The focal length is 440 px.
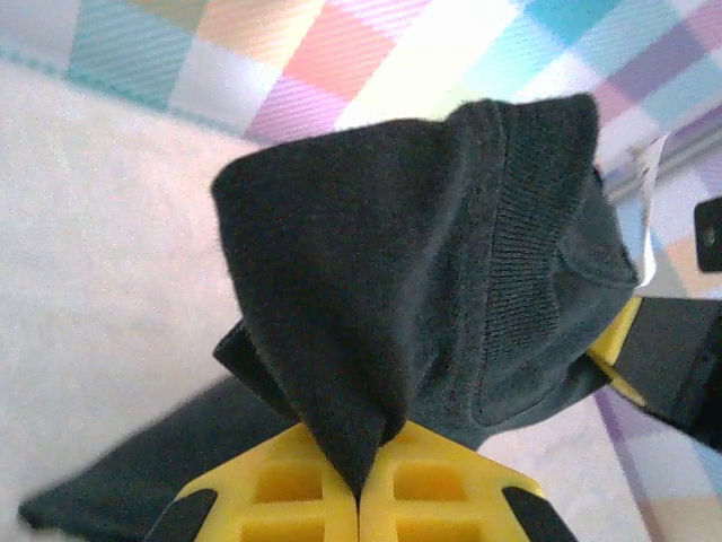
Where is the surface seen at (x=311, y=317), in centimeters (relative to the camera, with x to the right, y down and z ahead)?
(-0.6, 0.7, 6.7)

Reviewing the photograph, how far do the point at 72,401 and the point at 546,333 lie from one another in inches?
11.83

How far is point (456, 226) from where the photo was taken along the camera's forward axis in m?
0.076

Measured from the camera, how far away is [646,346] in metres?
0.204

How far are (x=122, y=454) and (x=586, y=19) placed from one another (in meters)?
0.571

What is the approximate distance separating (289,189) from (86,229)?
337mm

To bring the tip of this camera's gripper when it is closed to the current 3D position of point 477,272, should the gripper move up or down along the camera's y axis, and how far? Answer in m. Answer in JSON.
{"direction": "up", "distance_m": 0.035}

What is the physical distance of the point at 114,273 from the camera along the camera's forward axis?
0.336m

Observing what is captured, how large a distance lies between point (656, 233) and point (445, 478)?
0.805 meters

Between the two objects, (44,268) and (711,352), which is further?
(44,268)

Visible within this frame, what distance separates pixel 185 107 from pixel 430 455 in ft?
1.572

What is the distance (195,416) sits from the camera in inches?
12.55

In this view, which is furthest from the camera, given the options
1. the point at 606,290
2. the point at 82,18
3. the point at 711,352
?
the point at 82,18

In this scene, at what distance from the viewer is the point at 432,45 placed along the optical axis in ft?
1.477

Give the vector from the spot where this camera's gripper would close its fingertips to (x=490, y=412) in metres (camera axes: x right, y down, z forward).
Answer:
(0.033, -0.001, 0.016)

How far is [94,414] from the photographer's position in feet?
0.940

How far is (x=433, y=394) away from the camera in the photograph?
9.3 centimetres

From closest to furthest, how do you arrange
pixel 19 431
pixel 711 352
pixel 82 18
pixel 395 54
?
pixel 711 352 < pixel 19 431 < pixel 82 18 < pixel 395 54

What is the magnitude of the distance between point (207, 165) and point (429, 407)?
0.400m

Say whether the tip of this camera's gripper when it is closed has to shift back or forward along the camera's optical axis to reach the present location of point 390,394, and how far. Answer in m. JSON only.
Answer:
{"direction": "back", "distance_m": 0.021}

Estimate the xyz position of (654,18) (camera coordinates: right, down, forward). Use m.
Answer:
(0.320, -0.271, 0.468)

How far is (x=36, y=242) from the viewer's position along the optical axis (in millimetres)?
313

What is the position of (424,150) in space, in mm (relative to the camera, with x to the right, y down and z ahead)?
(11, -19, 70)

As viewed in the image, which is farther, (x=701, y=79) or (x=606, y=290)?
(x=701, y=79)

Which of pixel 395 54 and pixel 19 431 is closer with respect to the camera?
pixel 19 431

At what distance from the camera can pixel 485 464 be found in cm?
6.9

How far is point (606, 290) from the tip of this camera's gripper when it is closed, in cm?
7.6
